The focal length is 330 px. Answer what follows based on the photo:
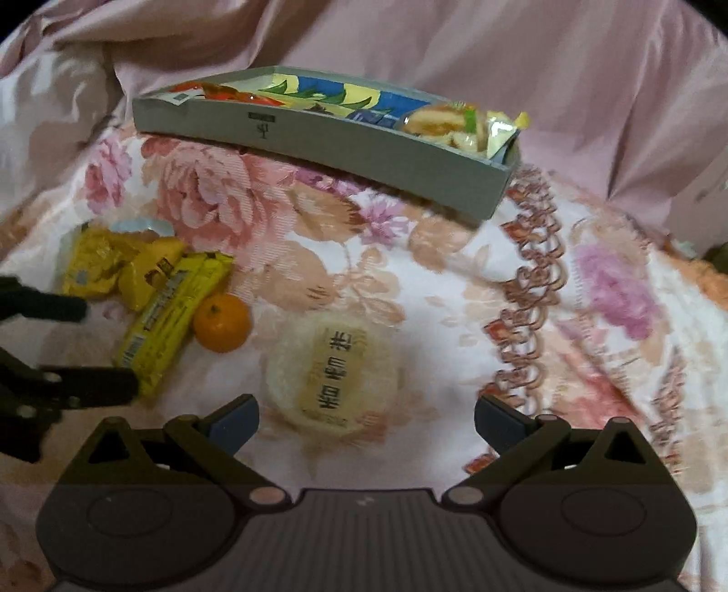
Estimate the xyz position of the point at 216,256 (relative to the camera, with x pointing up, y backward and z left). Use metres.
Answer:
(0.042, -0.218, 0.106)

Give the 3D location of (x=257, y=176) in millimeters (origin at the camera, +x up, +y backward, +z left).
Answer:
(106, -230, 83)

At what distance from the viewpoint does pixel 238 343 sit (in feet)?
0.645

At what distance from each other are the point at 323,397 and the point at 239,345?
0.220ft

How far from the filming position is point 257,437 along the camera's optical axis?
0.171 meters

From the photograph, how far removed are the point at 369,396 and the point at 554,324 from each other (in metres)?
0.159

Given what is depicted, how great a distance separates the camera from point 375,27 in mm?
354

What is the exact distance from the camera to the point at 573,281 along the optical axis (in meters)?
0.203

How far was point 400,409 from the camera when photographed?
0.193 metres

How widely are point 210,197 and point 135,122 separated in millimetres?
142

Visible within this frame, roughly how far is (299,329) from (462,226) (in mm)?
125

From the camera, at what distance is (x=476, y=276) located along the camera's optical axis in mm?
226

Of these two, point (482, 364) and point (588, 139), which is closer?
point (482, 364)

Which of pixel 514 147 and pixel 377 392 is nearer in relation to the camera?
pixel 377 392

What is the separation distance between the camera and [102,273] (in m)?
0.195

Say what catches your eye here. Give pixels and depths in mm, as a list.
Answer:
- round cake [334,375]: 178 mm
- orange [222,323]: 186 mm

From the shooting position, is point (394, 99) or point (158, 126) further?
point (394, 99)

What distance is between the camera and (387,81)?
40.7 centimetres
